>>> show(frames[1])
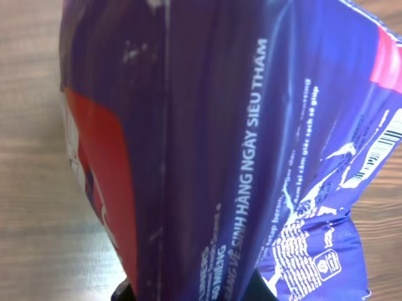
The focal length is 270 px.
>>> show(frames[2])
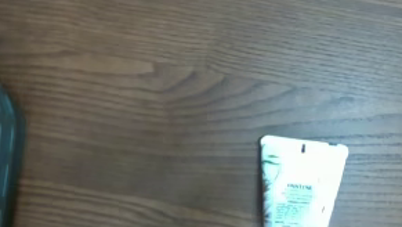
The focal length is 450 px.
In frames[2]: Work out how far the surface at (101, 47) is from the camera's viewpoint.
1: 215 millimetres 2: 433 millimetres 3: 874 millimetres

2: 433 millimetres

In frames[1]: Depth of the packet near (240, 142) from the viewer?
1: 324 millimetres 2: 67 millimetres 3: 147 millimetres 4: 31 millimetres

2: 67 millimetres

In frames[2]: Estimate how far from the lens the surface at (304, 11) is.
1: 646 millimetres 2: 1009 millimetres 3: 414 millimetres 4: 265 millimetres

3: 414 millimetres

